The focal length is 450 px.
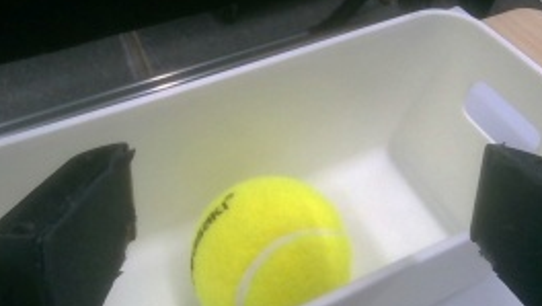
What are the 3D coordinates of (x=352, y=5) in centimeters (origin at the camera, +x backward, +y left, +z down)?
(-133.1, -24.4, -44.6)

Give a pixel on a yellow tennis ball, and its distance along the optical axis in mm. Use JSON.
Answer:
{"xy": [272, 251], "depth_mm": 160}

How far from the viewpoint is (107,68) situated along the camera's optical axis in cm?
126.5

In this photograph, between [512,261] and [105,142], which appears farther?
[105,142]

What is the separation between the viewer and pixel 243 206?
172 mm

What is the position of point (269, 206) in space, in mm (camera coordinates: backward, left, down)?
(-171, 0, 20)

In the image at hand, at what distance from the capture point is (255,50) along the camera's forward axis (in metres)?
1.324

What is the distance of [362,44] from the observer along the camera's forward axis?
7.55 inches

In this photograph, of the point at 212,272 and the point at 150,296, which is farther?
the point at 150,296

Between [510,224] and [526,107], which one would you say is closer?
[510,224]

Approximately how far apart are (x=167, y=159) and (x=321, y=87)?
7.4 centimetres

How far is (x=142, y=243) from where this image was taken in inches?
8.67

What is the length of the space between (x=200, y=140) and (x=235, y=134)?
0.016 meters

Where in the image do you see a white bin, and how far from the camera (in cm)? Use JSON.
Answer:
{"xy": [343, 54], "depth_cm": 19.2}

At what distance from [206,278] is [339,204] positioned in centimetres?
10.1

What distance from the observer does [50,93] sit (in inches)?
47.46

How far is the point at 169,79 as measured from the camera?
1.248 m

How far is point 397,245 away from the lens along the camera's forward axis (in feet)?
0.759

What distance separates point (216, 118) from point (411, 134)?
0.386 ft
